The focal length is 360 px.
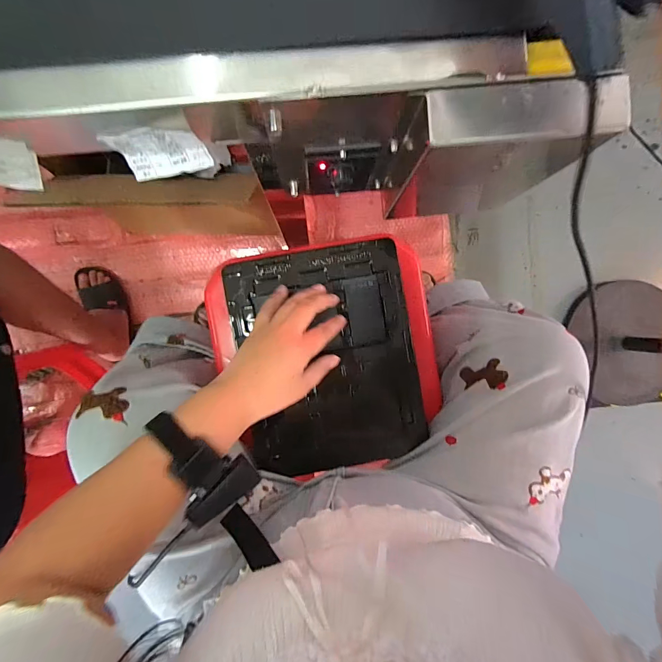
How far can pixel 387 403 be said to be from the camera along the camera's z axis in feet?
1.523

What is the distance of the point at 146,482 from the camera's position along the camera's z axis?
0.901 ft

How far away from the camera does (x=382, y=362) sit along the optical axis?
1.527 ft

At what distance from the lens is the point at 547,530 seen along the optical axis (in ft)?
1.366

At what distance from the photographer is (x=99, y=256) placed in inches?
36.32

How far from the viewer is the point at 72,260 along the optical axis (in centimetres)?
96.2

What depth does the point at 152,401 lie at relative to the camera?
0.399 meters

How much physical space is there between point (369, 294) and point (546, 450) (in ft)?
0.889

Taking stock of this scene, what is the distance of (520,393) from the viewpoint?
42.2 cm

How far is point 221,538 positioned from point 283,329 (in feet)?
0.742

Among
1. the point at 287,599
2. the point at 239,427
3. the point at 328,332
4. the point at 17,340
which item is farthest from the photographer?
the point at 17,340

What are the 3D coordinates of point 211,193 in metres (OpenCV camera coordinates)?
(-0.240, -0.275, 0.728)

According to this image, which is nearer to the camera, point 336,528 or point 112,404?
point 336,528

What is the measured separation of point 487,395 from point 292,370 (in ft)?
0.812

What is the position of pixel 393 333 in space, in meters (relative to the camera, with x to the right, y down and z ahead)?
(0.080, 0.003, 0.462)

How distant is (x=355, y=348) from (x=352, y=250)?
0.124m

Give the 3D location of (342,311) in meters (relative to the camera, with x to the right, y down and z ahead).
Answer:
(0.014, -0.025, 0.463)

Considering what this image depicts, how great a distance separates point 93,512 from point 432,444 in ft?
1.153

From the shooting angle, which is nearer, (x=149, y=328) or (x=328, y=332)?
(x=328, y=332)

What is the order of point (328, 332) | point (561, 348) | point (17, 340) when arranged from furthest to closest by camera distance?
point (17, 340) > point (561, 348) > point (328, 332)

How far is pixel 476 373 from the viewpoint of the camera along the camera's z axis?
0.467 meters

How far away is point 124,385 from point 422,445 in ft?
1.198

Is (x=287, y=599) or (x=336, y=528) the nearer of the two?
(x=287, y=599)
